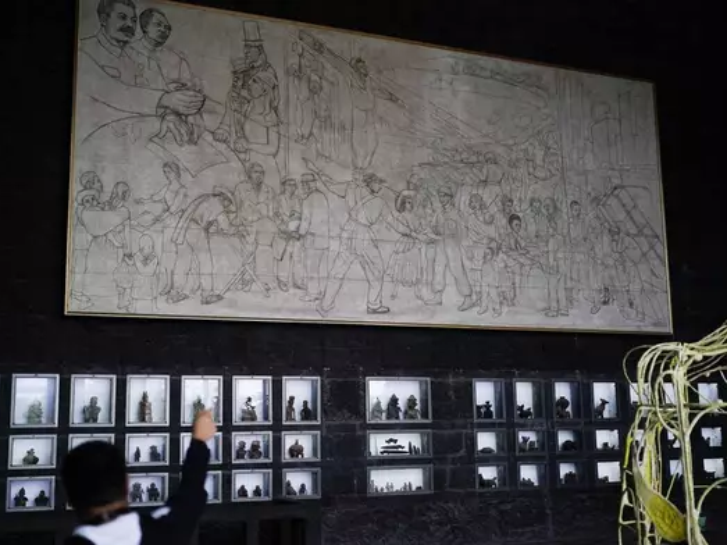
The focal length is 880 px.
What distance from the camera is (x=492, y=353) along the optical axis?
10569 millimetres

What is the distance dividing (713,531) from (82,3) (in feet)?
32.6

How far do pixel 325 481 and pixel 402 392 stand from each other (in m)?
1.34

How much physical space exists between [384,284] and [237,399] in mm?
2130

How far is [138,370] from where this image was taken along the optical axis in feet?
28.9

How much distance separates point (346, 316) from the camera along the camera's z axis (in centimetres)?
975

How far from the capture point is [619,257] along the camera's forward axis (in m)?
11.5

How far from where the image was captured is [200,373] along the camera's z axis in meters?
9.03

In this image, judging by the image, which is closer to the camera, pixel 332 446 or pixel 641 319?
pixel 332 446

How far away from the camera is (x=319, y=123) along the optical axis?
395 inches

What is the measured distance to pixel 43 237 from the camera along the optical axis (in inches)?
340

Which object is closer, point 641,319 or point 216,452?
point 216,452

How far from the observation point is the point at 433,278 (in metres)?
10.3

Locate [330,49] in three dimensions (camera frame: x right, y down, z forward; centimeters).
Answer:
(-39, -260, 1023)

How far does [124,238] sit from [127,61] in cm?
189

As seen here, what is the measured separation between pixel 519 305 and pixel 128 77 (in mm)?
5233

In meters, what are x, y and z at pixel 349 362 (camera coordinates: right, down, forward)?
(-0.16, 1.00, 9.78)

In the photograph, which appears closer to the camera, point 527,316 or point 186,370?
point 186,370

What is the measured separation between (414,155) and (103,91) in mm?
3626

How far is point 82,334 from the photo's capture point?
8.63 meters

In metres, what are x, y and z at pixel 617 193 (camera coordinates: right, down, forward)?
(3.35, -1.03, 11.63)
